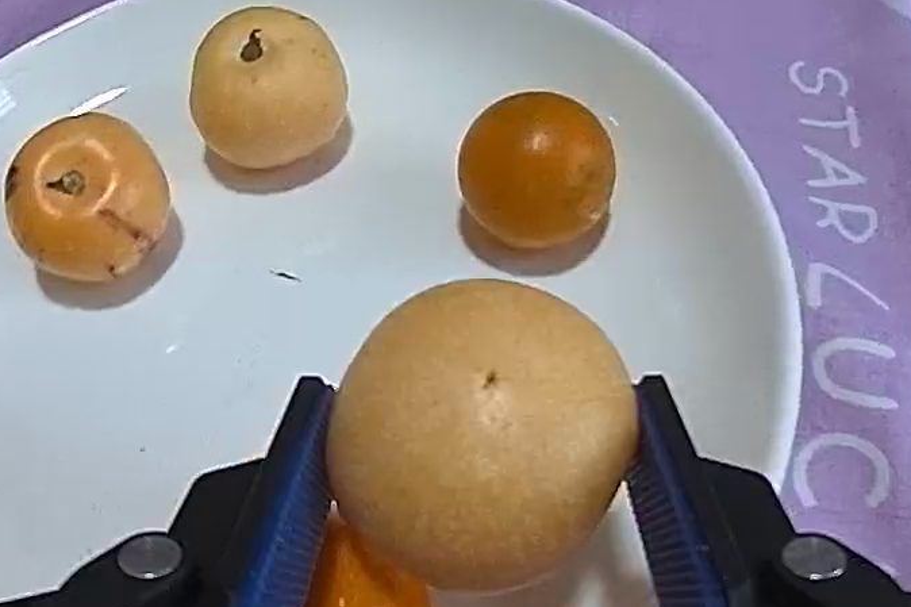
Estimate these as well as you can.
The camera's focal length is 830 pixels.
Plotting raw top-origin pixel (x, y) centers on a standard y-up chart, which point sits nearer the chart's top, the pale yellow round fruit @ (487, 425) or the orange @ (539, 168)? The pale yellow round fruit
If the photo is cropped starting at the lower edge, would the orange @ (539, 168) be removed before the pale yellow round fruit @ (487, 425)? No
